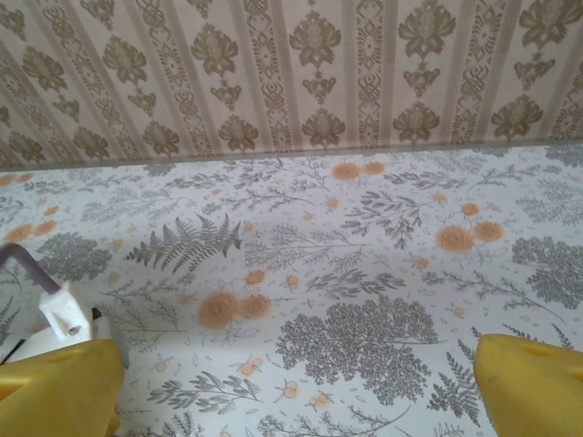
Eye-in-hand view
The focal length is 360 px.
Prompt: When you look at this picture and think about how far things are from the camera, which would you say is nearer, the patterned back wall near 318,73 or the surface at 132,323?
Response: surface at 132,323

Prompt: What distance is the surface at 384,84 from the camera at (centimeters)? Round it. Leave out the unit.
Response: 51

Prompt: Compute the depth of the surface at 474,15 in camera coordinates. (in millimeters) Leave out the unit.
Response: 430

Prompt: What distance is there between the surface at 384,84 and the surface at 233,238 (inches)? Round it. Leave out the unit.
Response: 12

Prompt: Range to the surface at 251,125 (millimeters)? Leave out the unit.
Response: 579

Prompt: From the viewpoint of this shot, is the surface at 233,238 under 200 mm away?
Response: no

